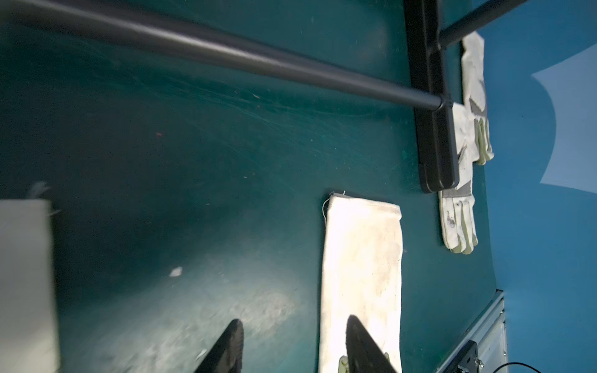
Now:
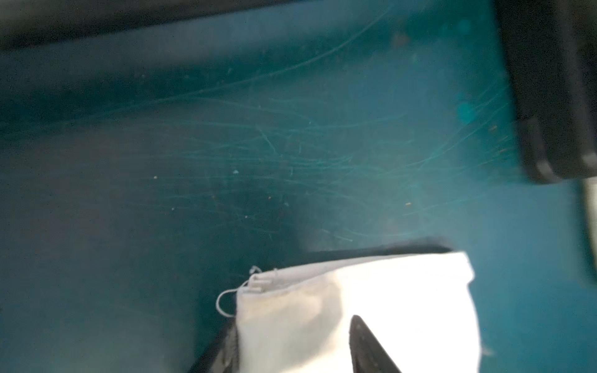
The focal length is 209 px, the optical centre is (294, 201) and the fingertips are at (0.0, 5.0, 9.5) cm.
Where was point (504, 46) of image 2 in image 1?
[416, 136]
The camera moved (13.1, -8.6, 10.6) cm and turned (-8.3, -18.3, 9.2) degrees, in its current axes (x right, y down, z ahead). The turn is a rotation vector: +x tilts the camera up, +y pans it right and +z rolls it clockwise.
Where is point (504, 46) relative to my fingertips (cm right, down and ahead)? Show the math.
Match in image 1: (416, 136)
Lens distortion: small, but non-square pixels can throw off triangulation
Depth by eye ≈ 12.2 cm
Right of the camera ≈ 12.2 cm
Down from the camera ≈ -8.5 cm
Offset = (right, down, depth) - fingertips = (12.2, -8.5, 12.2) - (0.0, 5.0, 9.5) = (12.2, -13.5, 2.7) cm
Between the fingers? no
